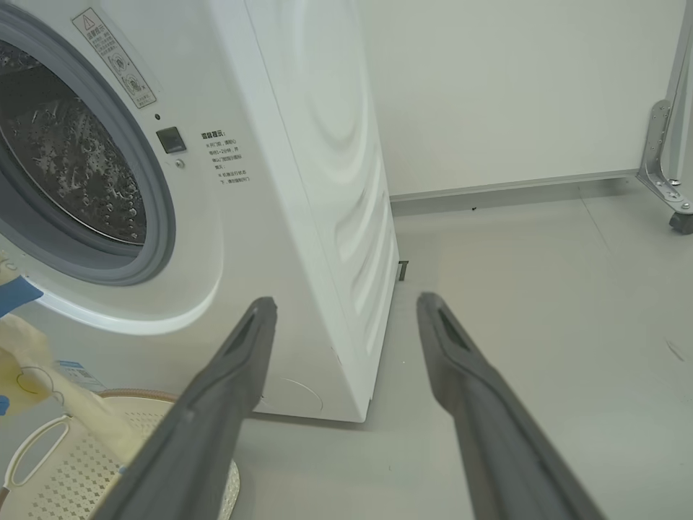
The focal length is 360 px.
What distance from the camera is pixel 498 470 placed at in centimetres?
6.1

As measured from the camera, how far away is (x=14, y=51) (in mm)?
424

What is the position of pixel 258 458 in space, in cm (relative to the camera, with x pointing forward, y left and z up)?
(56.9, 14.2, -32.1)

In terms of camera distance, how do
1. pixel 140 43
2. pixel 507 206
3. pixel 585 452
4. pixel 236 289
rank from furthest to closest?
pixel 507 206, pixel 585 452, pixel 236 289, pixel 140 43

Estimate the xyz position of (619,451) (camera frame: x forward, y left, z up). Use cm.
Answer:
(46.2, -36.9, -25.8)

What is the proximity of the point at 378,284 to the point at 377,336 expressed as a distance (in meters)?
0.093

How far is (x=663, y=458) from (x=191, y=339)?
654mm

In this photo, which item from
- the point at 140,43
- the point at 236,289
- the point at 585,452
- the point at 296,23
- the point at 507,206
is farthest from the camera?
the point at 507,206

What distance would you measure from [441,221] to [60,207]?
34.24 inches

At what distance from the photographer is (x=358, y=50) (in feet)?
1.777

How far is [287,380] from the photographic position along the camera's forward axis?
0.513 metres

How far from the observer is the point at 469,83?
81.4 centimetres

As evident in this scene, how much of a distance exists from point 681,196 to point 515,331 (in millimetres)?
523

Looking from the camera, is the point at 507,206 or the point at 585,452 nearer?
the point at 585,452

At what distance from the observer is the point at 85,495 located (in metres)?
0.554

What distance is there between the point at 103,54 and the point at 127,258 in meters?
0.291

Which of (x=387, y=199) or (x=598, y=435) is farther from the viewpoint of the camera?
(x=387, y=199)

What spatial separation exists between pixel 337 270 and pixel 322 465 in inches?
12.23

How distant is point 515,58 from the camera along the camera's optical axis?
771mm

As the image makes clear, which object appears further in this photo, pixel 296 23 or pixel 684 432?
pixel 684 432

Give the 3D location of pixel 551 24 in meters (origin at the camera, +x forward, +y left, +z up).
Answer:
(0.723, -0.435, 0.500)

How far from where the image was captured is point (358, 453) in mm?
539

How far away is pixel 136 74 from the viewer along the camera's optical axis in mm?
300
